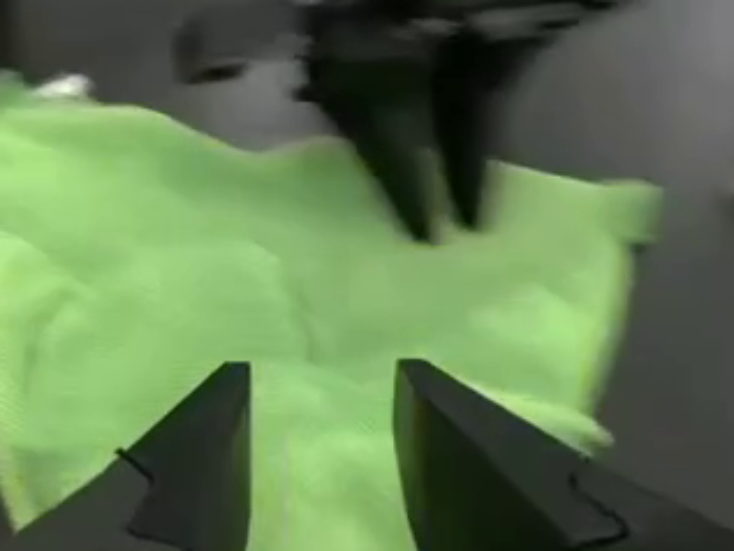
Need the farther of pixel x=635, y=75 and pixel x=448, y=529 from the camera.
pixel x=635, y=75
I'd like the distance from the camera to pixel x=357, y=473. (in centimetres)
20.0
Can you tell how far pixel x=1, y=503 is from the camera, in centimetres?
19.8
Tell me the distance between pixel x=357, y=473 and pixel x=52, y=65. (in centimetres)
26.3
